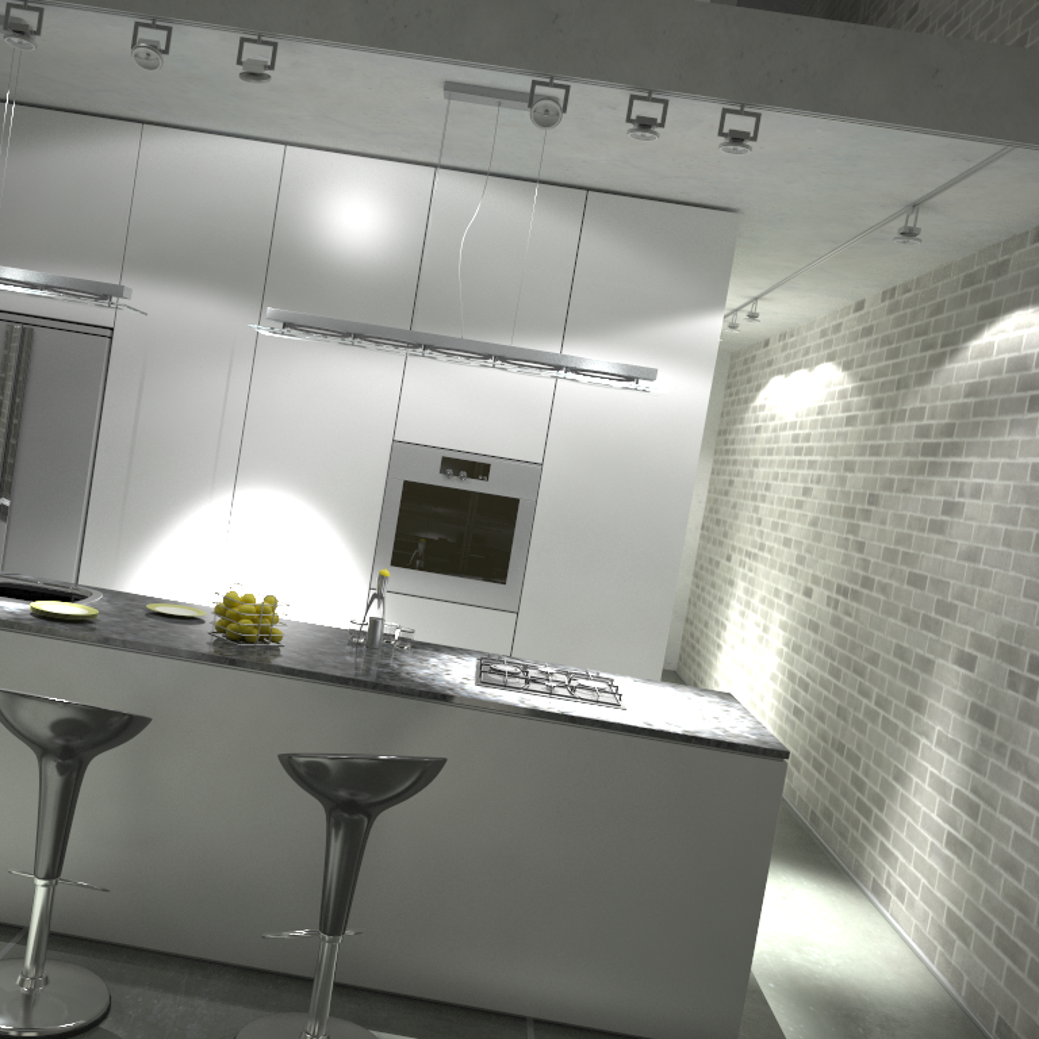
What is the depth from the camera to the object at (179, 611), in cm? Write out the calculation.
Opposite edges: (145, 607), (206, 614)
Actual span across the line of sight ≈ 21.9 cm
Span in the image = √((206 − 145)² + (614 − 607)²) = 61 px
Focal length ≈ 1200 px
Distance = focal length × actual span ÷ span in the image = 1200 × 21.9 ÷ 61 = 430.8 cm
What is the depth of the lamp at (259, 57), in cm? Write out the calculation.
Opposite edges: (258, 37), (258, 83)
Actual span across the line of sight ≈ 15.7 cm
Span in the image = 83 − 37 = 46 px
Distance = focal length × actual span ÷ span in the image = 1200 × 15.7 ÷ 46 = 409.6 cm
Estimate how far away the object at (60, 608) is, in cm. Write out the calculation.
Opposite edges: (30, 605), (98, 613)
Actual span across the line of sight ≈ 22.3 cm
Span in the image = √((98 − 30)² + (613 − 605)²) = 68 px
Distance = focal length × actual span ÷ span in the image = 1200 × 22.3 ÷ 68 = 393.5 cm
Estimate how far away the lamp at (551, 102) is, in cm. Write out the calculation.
Opposite edges: (548, 81), (548, 129)
Actual span across the line of sight ≈ 16.1 cm
Span in the image = 129 − 81 = 48 px
Distance = focal length × actual span ÷ span in the image = 1200 × 16.1 ÷ 48 = 402.5 cm
